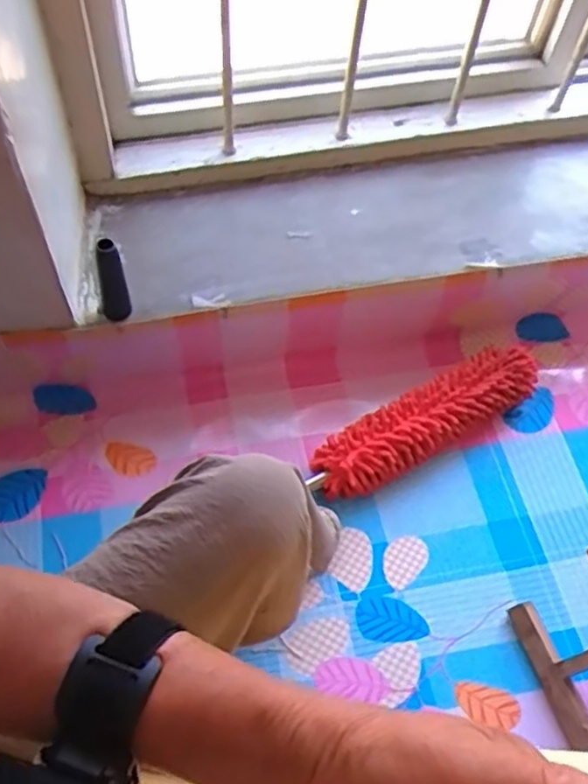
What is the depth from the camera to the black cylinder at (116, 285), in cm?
89.2
